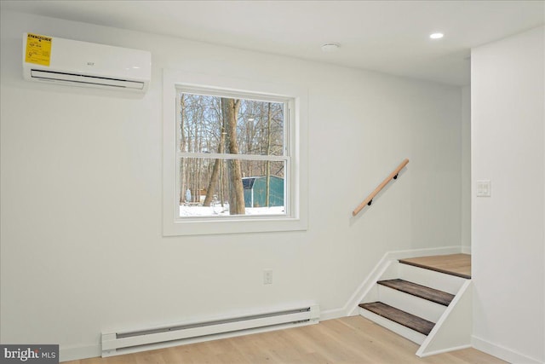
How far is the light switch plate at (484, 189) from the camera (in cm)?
311.1
